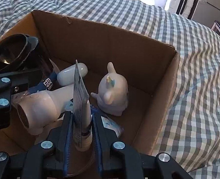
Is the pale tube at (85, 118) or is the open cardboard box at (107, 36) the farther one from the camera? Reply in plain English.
For the pale tube at (85, 118) versus the open cardboard box at (107, 36), the deeper object is the open cardboard box.

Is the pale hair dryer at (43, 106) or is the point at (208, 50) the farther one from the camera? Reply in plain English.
For the pale hair dryer at (43, 106) versus the point at (208, 50), the deeper object is the point at (208, 50).

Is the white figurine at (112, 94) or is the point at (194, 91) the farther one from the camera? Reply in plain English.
For the white figurine at (112, 94) versus the point at (194, 91), the deeper object is the point at (194, 91).

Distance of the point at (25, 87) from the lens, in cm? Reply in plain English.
The distance between the lens and the point at (25, 87) is 11.2 centimetres.

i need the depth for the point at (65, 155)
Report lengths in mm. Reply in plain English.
The estimated depth of the point at (65, 155) from the camera is 70 millimetres.

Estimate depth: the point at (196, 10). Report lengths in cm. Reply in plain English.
Seen from the camera, the point at (196, 10) lies at a depth of 133.5 centimetres.

